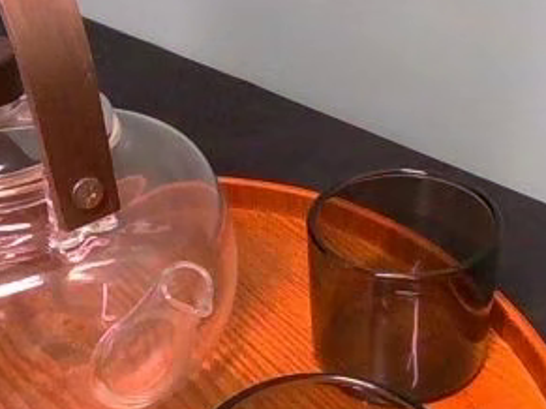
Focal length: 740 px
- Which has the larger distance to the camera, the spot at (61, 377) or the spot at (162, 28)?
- The spot at (162, 28)
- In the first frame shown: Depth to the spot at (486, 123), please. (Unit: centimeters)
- Around 40.3 centimeters
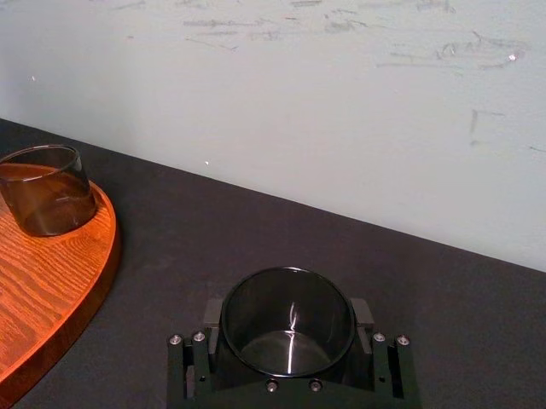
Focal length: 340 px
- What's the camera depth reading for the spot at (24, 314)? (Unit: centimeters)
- Around 23.2 centimeters
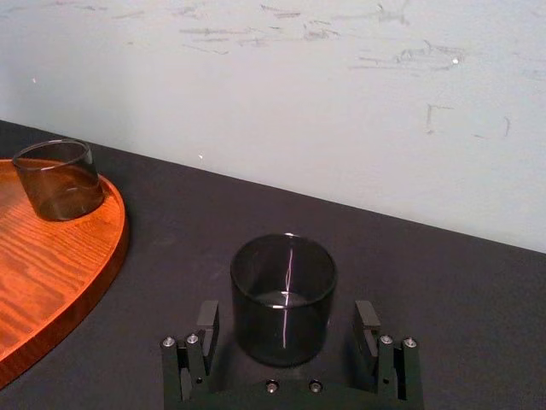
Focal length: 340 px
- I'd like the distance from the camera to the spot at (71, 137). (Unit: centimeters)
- Around 53.5 centimeters
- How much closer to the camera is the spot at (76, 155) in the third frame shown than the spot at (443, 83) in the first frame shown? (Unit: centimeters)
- 6.9 centimeters
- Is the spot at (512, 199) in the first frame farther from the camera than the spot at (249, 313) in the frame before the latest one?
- Yes
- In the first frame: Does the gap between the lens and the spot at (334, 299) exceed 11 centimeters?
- Yes
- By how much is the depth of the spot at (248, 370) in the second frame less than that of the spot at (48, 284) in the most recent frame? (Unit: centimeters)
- 11.5 centimeters
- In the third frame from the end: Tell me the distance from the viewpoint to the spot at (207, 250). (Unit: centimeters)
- Around 25.4 centimeters
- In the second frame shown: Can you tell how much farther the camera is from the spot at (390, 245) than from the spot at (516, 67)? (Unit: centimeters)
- Around 7.7 centimeters
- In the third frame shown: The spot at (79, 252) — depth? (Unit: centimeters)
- Around 29.8 centimeters
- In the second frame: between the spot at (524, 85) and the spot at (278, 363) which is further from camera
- The spot at (524, 85)
